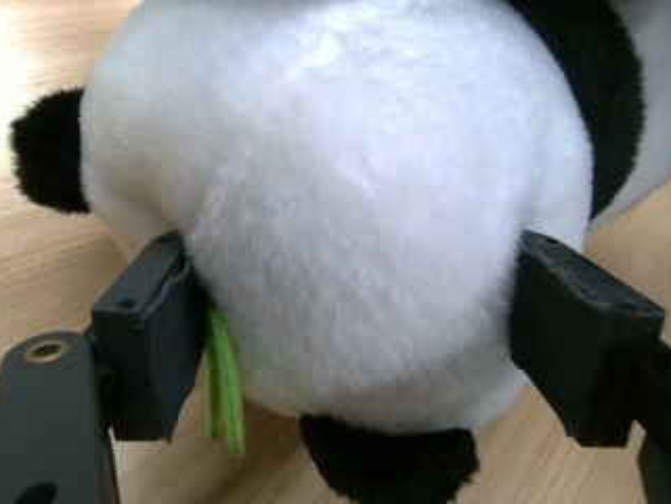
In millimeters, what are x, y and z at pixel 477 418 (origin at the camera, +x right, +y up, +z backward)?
(26, -31, -87)

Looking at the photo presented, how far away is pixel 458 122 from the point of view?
0.088 meters

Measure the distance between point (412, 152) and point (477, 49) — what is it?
3.0 cm

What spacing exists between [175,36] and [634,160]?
114 millimetres

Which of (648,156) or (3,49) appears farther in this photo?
(3,49)

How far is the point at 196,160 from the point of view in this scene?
0.087 metres

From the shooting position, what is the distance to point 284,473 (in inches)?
5.12

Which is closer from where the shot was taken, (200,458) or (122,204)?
(122,204)

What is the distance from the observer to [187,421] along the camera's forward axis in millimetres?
129

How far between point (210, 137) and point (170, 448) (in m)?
0.087

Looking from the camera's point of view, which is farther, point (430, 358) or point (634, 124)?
point (634, 124)

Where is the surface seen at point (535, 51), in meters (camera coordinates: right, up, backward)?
(0.044, 0.044, -0.103)

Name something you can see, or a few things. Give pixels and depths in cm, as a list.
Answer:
- panda (342,190): 7.8 cm

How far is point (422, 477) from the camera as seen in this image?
0.082 m

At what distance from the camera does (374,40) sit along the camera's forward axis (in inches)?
3.49

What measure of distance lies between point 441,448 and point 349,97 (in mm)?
66

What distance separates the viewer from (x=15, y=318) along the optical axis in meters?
0.127

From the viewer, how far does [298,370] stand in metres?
0.080
